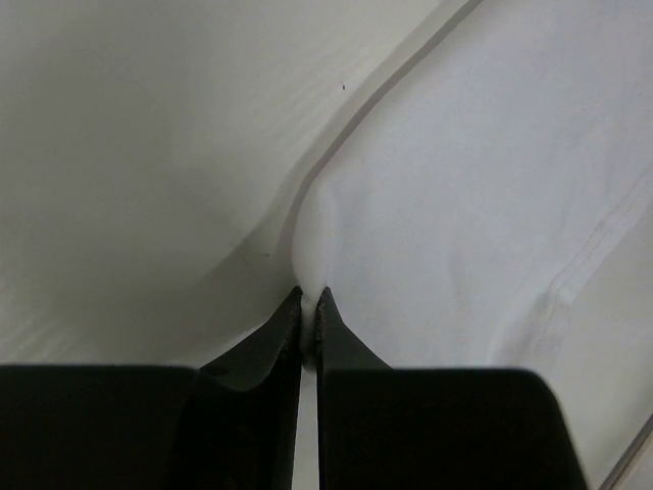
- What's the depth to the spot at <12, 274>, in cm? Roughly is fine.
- 10 cm
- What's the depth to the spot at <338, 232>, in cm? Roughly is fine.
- 15 cm
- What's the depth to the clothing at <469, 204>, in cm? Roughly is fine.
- 18 cm
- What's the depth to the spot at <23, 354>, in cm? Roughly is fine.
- 11 cm
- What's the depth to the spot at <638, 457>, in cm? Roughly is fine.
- 38 cm
